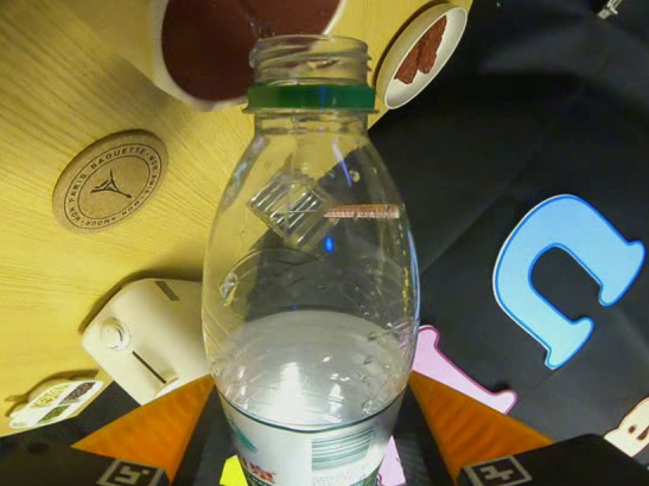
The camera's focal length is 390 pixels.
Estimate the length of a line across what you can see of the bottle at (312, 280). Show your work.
Real size ≈ 5.5 cm
Edge pixels: (203, 280), (418, 280)
Size in the image = 418 - 203 = 215 px
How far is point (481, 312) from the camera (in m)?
0.621
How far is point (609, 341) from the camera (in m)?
0.573
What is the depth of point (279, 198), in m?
0.087
